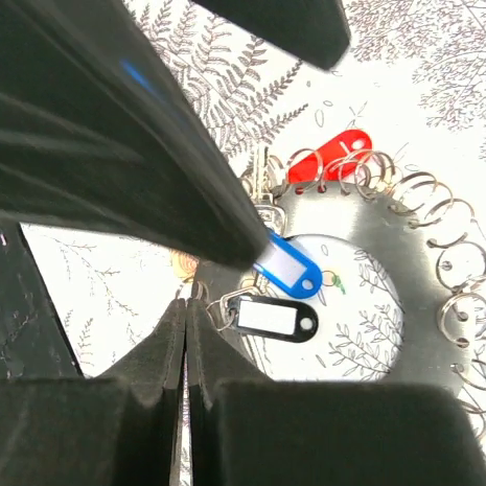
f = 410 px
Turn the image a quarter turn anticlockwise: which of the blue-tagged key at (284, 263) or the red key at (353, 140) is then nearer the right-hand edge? The blue-tagged key
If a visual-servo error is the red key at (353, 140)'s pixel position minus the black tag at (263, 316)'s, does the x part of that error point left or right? Right
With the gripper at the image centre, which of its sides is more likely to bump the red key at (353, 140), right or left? Right
